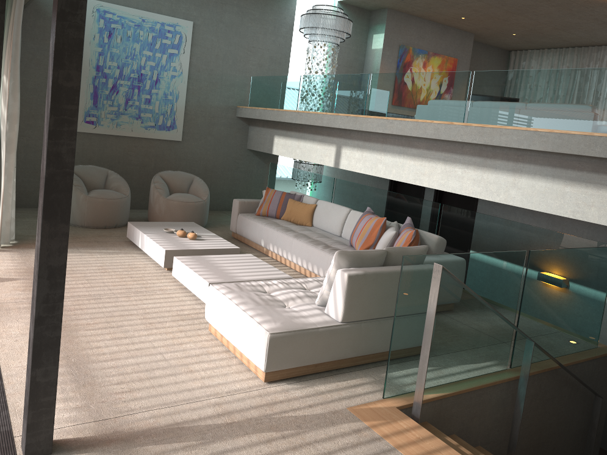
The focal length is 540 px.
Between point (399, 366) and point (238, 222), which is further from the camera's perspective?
point (238, 222)

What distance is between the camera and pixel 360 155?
7.33 meters

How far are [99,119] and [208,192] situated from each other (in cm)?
212

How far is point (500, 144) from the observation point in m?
5.16

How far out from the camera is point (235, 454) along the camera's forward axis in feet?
9.56

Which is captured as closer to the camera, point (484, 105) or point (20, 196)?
point (484, 105)

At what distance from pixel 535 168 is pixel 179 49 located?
20.4 ft

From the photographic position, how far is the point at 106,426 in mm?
3009

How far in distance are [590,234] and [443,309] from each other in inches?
141

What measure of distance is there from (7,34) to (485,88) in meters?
5.41

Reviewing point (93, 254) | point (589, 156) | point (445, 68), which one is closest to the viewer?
point (589, 156)

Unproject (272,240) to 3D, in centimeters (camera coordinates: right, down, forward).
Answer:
(-39, 16, 691)

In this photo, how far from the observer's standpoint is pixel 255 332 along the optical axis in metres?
3.70

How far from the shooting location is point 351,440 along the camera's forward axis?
3.18 meters

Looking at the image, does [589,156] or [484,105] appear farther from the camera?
[484,105]

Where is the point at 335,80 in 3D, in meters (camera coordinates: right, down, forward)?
(0.46, -2.13, 7.66)

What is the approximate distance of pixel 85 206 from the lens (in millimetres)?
7336

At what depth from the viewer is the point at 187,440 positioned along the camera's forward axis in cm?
298

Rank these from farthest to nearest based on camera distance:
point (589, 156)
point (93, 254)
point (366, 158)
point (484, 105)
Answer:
point (366, 158)
point (93, 254)
point (484, 105)
point (589, 156)

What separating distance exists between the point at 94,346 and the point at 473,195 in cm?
399

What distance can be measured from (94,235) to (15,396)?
13.5 ft

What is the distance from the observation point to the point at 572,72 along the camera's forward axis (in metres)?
4.76

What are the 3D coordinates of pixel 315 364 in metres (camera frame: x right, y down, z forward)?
(0.08, 0.96, 3.90)
